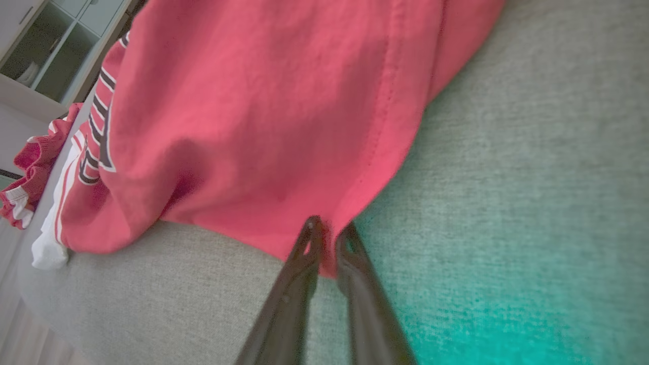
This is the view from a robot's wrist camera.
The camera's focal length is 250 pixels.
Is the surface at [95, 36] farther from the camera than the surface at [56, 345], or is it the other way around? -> The surface at [95, 36] is more distant.
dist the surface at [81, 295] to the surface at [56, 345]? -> Close to 0.081m.
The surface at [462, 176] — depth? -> About 0.086m from the camera.
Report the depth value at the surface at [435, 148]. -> About 0.093m.
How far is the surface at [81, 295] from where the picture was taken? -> 0.211m from the camera.
